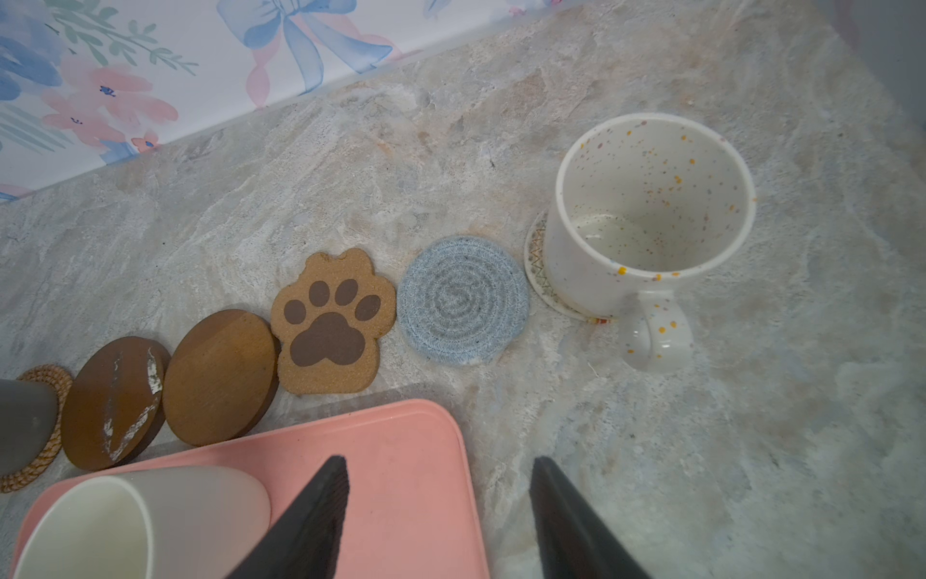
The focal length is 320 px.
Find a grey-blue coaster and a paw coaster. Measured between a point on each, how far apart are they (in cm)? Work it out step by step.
Grey-blue coaster: pixel (461, 308), depth ≈ 26.2 cm
Paw coaster: pixel (333, 312), depth ≈ 28.4 cm
Gap in the image plane ≈ 11.0 cm
Depth gap = 28.4 - 26.2 = 2.2 cm
Total distance = sqrt(gap in the image plane^2 + depth gap^2) = sqrt(11.0^2 + 2.2^2) = 11.2 cm
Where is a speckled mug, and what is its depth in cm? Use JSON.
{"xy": [651, 218], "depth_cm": 22.9}
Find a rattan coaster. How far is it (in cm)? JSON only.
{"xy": [53, 375], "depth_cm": 32.6}
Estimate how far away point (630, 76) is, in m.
0.306
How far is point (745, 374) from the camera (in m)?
0.215
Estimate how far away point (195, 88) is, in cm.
39.1
